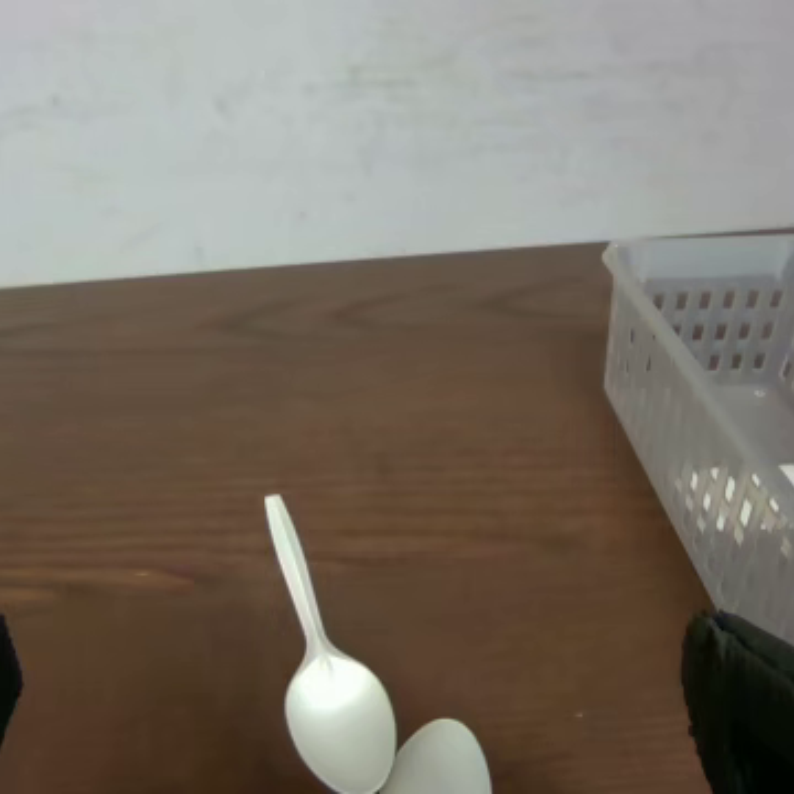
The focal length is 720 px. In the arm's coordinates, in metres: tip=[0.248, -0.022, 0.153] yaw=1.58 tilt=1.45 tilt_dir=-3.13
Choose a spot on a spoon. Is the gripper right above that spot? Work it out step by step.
Spoon: at (338, 702)
Where the gripper would land: below the image
Offset right in the image ~ -0.005 m
Offset up in the image ~ 0.094 m
Image right, in the arm's axes = (cos(yaw), sin(yaw)) = (cos(1.58), sin(1.58)) = (-0.009, 1.000)
Image up, in the arm's axes = (-sin(yaw), cos(yaw)) = (-1.000, -0.009)
Move = offset right * image right + offset up * image up = -0.005 * (-0.009, 1.000) + 0.094 * (-1.000, -0.009) = (-0.094, -0.006) m
New position = tip + move = (0.248, -0.022) + (-0.094, -0.006) = (0.154, -0.028) m
Length of the move = sqrt((-0.094)**2 + (-0.006)**2) = 0.094 m
Lined up (within 0.02 m)? 0.094 >= 0.02, so no
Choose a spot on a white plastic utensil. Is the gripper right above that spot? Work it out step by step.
White plastic utensil: at (451, 759)
Where the gripper would land: below the image
Offset right in the image ~ 0.034 m
Offset up in the image ~ 0.077 m
Image right, in the arm's axes = (cos(yaw), sin(yaw)) = (cos(1.58), sin(1.58)) = (-0.009, 1.000)
Image up, in the arm's axes = (-sin(yaw), cos(yaw)) = (-1.000, -0.009)
Move = offset right * image right + offset up * image up = 0.034 * (-0.009, 1.000) + 0.077 * (-1.000, -0.009) = (-0.077, 0.033) m
New position = tip + move = (0.248, -0.022) + (-0.077, 0.033) = (0.171, 0.011) m
Length of the move = sqrt((-0.077)**2 + 0.033**2) = 0.084 m
Lined up (within 0.02 m)? 0.084 >= 0.02, so no
